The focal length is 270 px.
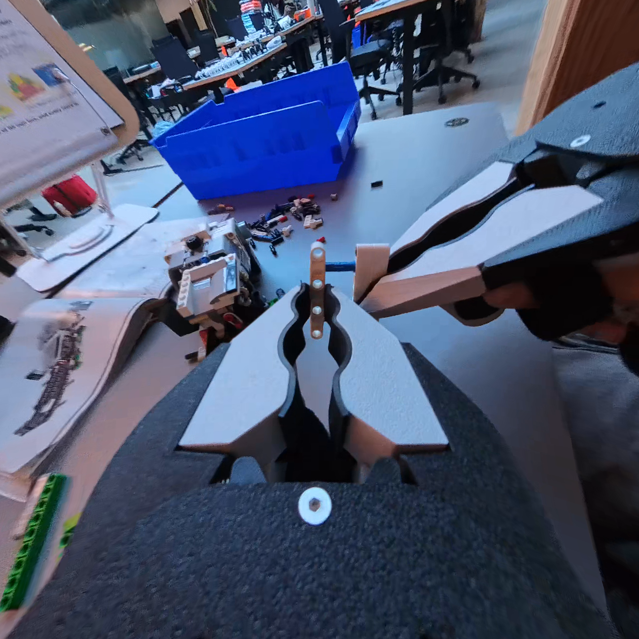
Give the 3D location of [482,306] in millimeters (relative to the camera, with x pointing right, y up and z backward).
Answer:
(81, 6, -133)

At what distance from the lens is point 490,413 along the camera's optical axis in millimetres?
164

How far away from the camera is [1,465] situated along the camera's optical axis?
216mm

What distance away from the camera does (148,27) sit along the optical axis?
489.2cm

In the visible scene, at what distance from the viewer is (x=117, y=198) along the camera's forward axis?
616mm

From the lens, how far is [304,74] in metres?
0.469

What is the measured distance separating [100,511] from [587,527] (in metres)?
0.192

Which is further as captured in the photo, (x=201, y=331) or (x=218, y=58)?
(x=218, y=58)

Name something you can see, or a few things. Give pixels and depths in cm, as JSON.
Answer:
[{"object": "blue bin", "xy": [269, 138], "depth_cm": 37.3}, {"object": "truck", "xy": [211, 276], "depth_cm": 22.2}, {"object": "blue pin", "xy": [340, 266], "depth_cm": 13.7}, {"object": "pale Technic beam", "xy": [317, 276], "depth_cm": 13.6}]

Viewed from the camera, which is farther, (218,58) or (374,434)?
(218,58)

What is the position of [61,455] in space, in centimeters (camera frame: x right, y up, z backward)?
(-20.7, -10.9, -21.5)

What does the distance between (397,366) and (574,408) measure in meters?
0.291

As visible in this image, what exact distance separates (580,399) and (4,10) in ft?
2.679

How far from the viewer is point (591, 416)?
25.1 cm

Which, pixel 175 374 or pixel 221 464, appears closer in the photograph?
pixel 221 464

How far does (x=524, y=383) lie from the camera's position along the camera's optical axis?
0.556 ft

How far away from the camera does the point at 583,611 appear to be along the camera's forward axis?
0.041 m

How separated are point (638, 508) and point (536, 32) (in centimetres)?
531.1
